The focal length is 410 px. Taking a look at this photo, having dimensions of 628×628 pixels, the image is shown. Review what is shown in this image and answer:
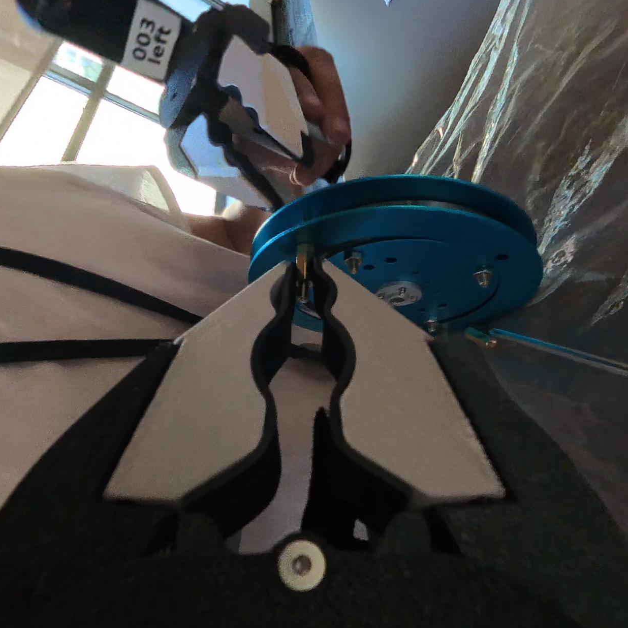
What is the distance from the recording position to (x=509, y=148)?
21.9 centimetres

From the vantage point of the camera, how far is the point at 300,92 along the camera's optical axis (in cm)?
21.5

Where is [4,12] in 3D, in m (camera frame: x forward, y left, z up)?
(2.080, 1.634, 1.584)

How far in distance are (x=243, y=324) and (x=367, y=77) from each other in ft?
1.22

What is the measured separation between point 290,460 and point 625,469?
7.05 inches

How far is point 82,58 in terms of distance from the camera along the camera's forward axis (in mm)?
2611

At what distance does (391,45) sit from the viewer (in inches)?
14.22

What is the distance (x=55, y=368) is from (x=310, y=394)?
0.17 metres

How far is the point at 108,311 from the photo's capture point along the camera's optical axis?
0.940 feet

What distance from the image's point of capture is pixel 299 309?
18.3 cm

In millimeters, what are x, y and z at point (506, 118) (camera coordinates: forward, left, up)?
(226, -106, 108)

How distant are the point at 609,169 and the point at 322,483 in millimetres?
203

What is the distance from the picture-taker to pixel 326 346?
0.11 m

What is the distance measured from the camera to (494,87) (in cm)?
24.0

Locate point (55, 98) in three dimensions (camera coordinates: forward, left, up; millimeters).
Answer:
(2312, 1508, 1247)

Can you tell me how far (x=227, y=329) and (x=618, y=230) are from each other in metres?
0.16

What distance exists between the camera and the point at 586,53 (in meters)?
0.19
